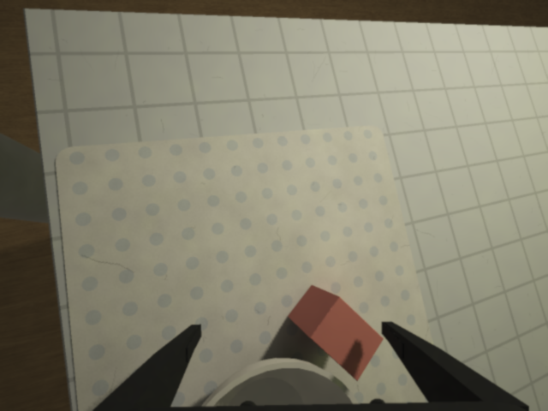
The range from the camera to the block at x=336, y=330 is 14.3 cm.
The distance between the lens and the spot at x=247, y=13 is 111.7 cm.
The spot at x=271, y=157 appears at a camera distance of 19.5 cm.
